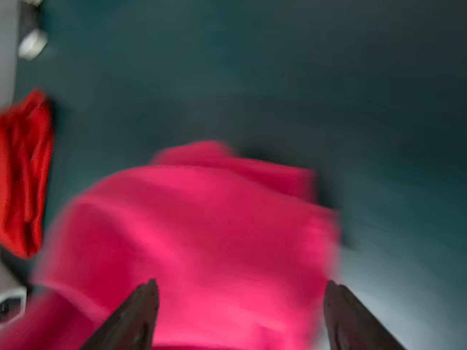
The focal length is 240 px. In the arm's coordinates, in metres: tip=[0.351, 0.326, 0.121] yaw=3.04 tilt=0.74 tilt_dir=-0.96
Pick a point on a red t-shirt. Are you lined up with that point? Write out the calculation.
Red t-shirt: at (12, 174)
Going straight down, the gripper lands at: (303, 243)
Gap right in the image ≈ -0.428 m
Gap up in the image ≈ 0.051 m
Image right, in the arm's axes = (cos(yaw), sin(yaw)) = (cos(3.04), sin(3.04)) = (-0.995, 0.101)
Image up, in the arm's axes = (-sin(yaw), cos(yaw)) = (-0.101, -0.995)
Move = gap right × image right + gap up × image up = -0.428 × (-0.995, 0.101) + 0.051 × (-0.101, -0.995) = (0.421, -0.094) m
New position = tip + move = (0.351, 0.326) + (0.421, -0.094) = (0.772, 0.232) m
Length of the move = √(0.421² + (-0.094)²) = 0.431 m
Lined up (within 0.02 m)? 0.431 ≥ 0.02, so no
